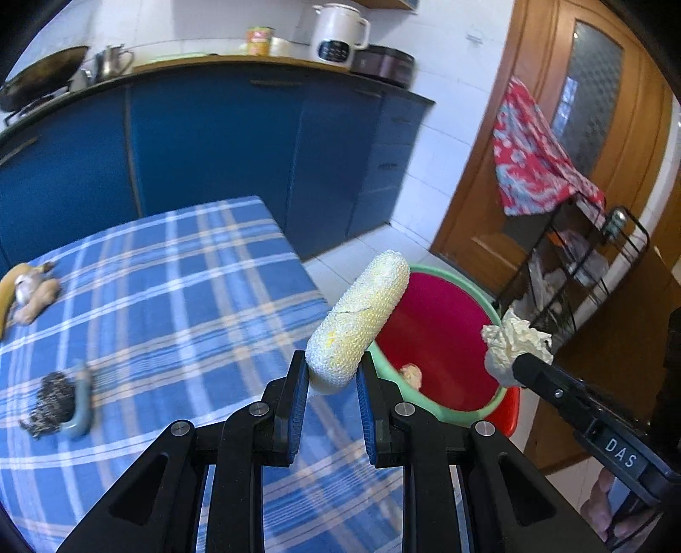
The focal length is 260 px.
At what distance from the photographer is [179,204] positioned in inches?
21.15

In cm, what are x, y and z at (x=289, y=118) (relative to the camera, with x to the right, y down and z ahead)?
(-12.4, -47.4, 60.5)

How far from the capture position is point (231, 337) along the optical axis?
0.219 meters

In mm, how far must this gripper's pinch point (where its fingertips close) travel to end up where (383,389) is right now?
43

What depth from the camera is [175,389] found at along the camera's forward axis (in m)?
0.173

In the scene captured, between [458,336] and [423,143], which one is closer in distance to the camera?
[458,336]

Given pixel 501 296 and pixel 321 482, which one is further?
pixel 501 296

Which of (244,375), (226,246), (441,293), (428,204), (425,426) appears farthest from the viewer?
(428,204)

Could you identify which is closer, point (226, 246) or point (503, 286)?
point (226, 246)

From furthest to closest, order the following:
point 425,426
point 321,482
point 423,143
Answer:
point 423,143 → point 321,482 → point 425,426

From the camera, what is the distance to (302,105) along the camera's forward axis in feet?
1.974

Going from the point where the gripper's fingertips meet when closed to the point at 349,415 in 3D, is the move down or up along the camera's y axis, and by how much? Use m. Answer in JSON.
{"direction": "down", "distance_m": 0.063}

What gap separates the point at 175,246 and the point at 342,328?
28.1 cm

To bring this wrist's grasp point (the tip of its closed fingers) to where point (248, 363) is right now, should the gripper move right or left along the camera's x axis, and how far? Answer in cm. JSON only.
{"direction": "left", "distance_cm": 7.2}

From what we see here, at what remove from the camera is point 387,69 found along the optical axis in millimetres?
850

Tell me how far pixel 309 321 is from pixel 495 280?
1.275 m

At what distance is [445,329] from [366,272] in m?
0.349

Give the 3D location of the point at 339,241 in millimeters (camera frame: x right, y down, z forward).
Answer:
(22, -235, 1233)

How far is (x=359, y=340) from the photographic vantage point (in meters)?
0.104

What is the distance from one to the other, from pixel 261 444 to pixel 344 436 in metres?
0.130

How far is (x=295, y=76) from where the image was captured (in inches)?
20.23

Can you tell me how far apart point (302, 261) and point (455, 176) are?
852mm

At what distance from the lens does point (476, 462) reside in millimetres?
54

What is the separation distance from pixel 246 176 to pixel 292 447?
71.1 cm

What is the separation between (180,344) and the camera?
0.201 metres

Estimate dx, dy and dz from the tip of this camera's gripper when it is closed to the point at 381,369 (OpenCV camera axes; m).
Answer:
(0.043, 0.037, 0.099)

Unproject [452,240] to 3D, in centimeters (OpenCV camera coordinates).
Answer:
(62.5, -26.5, 127.7)
